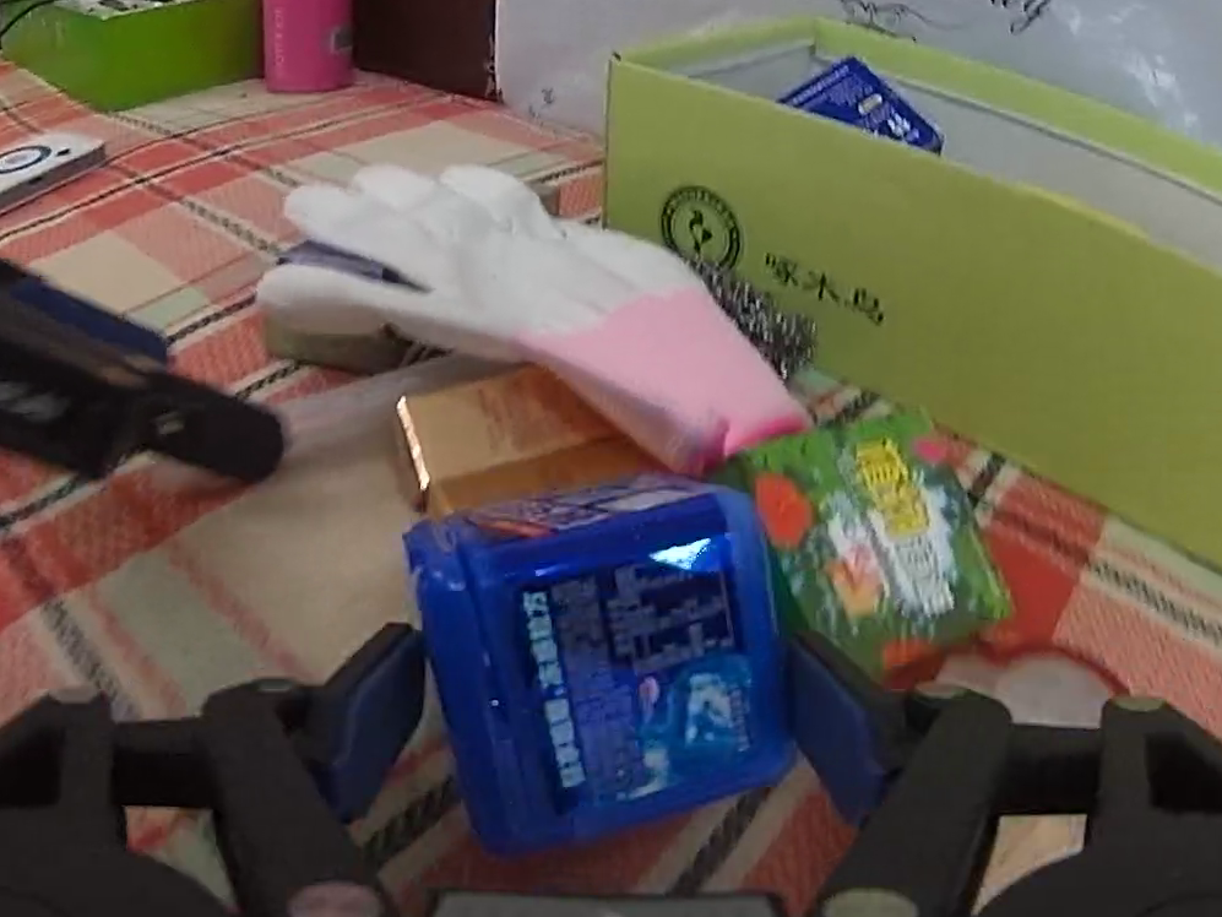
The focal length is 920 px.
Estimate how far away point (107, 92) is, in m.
0.525
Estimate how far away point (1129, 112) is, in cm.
33.7
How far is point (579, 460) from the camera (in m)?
0.229
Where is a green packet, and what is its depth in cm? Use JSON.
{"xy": [869, 551], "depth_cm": 20.5}
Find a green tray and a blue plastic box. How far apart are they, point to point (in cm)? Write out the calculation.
Green tray: pixel (134, 36), depth ~ 51.8 cm
Blue plastic box: pixel (599, 661), depth ~ 12.3 cm
Gap across the image ~ 42.9 cm
Depth gap = 51.8 - 12.3 = 39.5 cm
Distance = sqrt(gap across the image**2 + depth gap**2) = sqrt(42.9**2 + 39.5**2) = 58.3 cm
